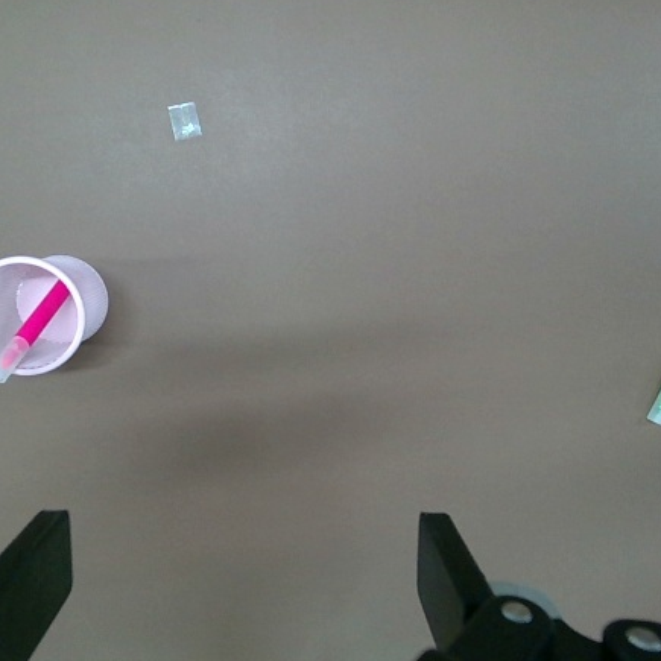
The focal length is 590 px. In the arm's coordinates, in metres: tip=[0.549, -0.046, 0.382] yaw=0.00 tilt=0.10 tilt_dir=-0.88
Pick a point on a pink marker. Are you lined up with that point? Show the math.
Pink marker: pixel (8, 360)
Where the gripper would land: (247, 302)
Gap right in the picture ≈ -0.180 m
Gap up in the picture ≈ -0.021 m
Picture right, in the arm's axes = (cos(yaw), sin(yaw)) = (cos(0.00), sin(0.00)) = (1.000, 0.000)
Picture up, in the arm's axes = (-sin(yaw), cos(yaw)) = (0.000, 1.000)
Move = gap right * picture right + gap up * picture up = -0.180 * (1.000, 0.000) + (-0.021) * (0.000, 1.000) = (-0.180, -0.021) m
Target = tip + move = (0.549, -0.046) + (-0.180, -0.021) = (0.369, -0.067) m
Length of the move = sqrt((-0.180)^2 + (-0.021)^2) = 0.181 m
Lined up (within 0.02 m)? 0.181 >= 0.02, so no
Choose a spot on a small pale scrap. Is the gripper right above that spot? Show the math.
Small pale scrap: pixel (186, 128)
Where the gripper would land: (247, 302)
Gap right in the picture ≈ -0.049 m
Gap up in the picture ≈ 0.159 m
Picture right, in the arm's axes = (cos(yaw), sin(yaw)) = (cos(0.00), sin(0.00)) = (1.000, 0.000)
Picture up, in the arm's axes = (-sin(yaw), cos(yaw)) = (0.000, 1.000)
Move = gap right * picture right + gap up * picture up = -0.049 * (1.000, 0.000) + 0.159 * (0.000, 1.000) = (-0.049, 0.159) m
Target = tip + move = (0.549, -0.046) + (-0.049, 0.159) = (0.500, 0.113) m
Length of the move = sqrt((-0.049)^2 + 0.159^2) = 0.166 m
Lined up (within 0.02 m)? 0.166 >= 0.02, so no
